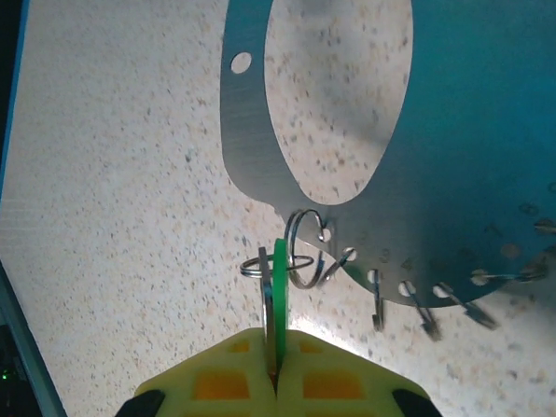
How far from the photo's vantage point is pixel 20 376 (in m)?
0.422

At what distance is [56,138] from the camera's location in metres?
0.396

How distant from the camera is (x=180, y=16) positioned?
24.1cm

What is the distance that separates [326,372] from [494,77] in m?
0.106

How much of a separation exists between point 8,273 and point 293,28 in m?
0.536

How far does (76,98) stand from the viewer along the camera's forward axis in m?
0.358

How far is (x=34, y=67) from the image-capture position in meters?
0.467

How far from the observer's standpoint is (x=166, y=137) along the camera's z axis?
244 mm

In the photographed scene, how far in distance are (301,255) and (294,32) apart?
105 millimetres

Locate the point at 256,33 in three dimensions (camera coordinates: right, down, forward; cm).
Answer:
(-1.2, -9.2, 19.2)

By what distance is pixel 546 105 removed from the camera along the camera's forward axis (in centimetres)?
10.8

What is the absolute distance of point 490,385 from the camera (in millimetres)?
113

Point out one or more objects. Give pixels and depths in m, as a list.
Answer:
- key (279, 272): 0.070 m

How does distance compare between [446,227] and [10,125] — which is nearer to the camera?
[446,227]

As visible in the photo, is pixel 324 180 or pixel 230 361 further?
pixel 324 180

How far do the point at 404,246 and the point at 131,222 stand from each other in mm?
208

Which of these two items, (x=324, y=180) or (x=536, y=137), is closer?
(x=536, y=137)

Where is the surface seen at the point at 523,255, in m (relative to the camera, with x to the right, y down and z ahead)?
(0.073, 0.014, 0.109)
